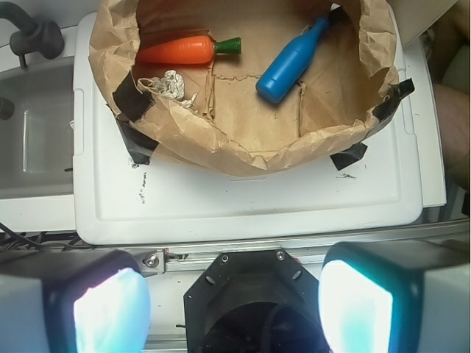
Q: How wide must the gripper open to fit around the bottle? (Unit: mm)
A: ~34 millimetres
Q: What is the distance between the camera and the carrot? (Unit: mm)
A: ~270 millimetres
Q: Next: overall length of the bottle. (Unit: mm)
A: ~120 millimetres
